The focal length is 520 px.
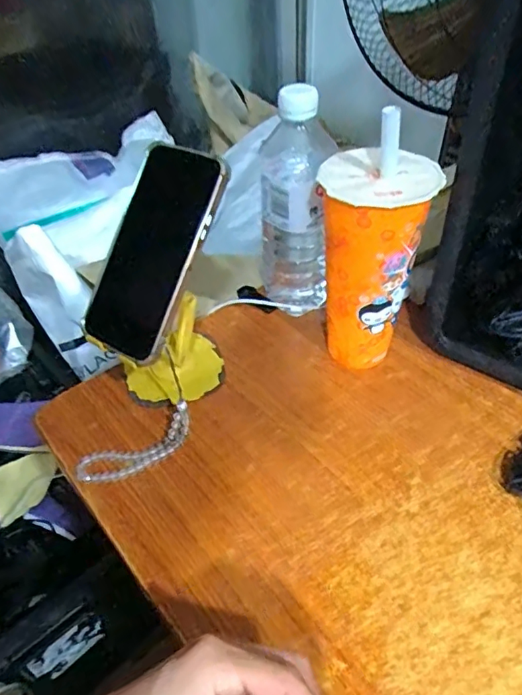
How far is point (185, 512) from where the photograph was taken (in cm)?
38.8

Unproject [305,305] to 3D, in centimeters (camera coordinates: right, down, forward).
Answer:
(4.7, -4.5, 55.3)

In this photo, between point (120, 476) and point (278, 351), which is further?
point (278, 351)

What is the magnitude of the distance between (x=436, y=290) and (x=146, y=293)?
26.0 cm

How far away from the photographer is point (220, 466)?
1.367ft

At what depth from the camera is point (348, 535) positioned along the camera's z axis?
36.9 cm

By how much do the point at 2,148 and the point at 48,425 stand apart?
1.126 m

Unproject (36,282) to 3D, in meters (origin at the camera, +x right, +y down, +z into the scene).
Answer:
(-0.316, -0.092, 0.735)

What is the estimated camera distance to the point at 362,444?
0.425m

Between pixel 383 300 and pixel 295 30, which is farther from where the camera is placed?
pixel 295 30

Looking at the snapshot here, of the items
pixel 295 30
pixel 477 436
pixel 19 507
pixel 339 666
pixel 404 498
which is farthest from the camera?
pixel 295 30

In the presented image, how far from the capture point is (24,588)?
65.9 cm

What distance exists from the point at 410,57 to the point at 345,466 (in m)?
0.492

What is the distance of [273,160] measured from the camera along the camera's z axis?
491 mm

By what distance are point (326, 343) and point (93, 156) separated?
73.2 cm

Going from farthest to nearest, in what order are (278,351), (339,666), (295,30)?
(295,30)
(278,351)
(339,666)

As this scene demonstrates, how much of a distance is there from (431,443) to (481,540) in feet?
0.275

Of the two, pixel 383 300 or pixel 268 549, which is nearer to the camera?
pixel 268 549

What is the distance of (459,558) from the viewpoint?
0.355 metres

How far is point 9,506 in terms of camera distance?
2.498 ft

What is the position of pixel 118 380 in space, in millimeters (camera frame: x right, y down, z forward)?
(-131, 30, 480)

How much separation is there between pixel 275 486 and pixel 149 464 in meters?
0.103

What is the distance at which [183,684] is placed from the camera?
233mm
